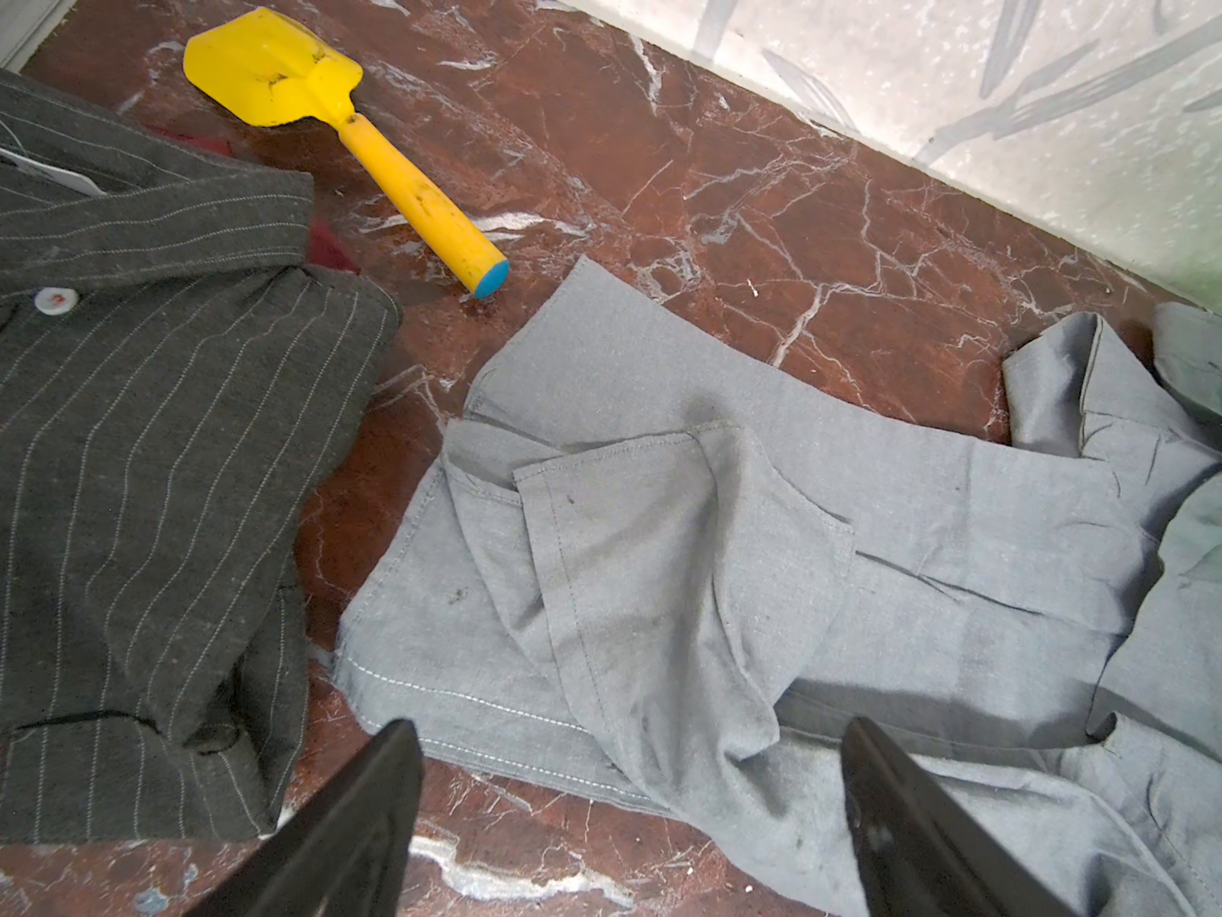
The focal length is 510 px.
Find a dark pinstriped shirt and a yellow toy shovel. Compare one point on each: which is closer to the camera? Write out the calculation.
Dark pinstriped shirt: pixel (122, 434), depth ≈ 15.9 cm
Yellow toy shovel: pixel (260, 62), depth ≈ 26.1 cm
Comparison: 15.9 < 26.1
Closer: dark pinstriped shirt
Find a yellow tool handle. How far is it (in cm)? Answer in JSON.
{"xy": [412, 192], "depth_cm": 26.1}
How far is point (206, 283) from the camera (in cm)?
18.9
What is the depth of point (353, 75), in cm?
27.2
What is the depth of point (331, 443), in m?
0.191
